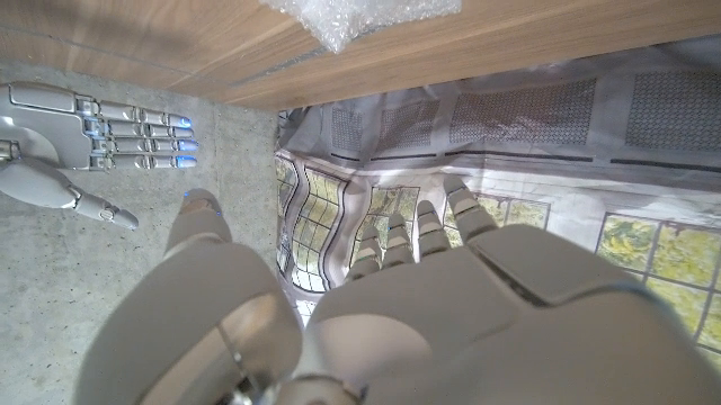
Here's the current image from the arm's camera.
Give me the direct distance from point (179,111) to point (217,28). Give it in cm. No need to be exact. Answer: 49 cm
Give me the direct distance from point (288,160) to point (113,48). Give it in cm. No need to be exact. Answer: 47 cm
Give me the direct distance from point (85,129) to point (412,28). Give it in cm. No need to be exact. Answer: 43 cm
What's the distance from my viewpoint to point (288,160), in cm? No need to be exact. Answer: 85 cm
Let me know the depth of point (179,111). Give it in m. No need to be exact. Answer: 0.73 m
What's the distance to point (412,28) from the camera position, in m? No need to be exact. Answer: 0.34 m
